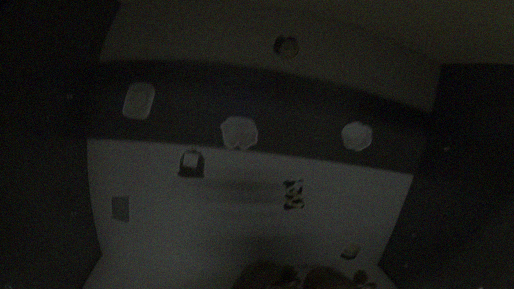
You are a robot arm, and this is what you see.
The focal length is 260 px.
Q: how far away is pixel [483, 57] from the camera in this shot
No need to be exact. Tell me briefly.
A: From where the picture was taken, pixel [483, 57] is about 9 inches away.
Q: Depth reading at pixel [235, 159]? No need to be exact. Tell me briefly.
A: The camera is separated from pixel [235, 159] by 12 inches.
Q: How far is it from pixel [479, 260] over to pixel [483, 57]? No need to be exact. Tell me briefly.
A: The actual distance between pixel [479, 260] and pixel [483, 57] is close to 12 inches.
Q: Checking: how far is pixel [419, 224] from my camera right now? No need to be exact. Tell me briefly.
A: Pixel [419, 224] has a depth from the camera of 12 inches.
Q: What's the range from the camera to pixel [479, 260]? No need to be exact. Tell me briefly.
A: Pixel [479, 260] lies at roughly 8 inches from the camera.
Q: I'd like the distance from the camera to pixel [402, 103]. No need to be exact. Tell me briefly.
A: The camera is separated from pixel [402, 103] by 12 inches.
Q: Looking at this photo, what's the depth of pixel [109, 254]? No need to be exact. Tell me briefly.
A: Pixel [109, 254] has a depth from the camera of 13 inches.
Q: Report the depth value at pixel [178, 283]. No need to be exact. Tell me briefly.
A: Looking through the camera, pixel [178, 283] is about 12 inches away.
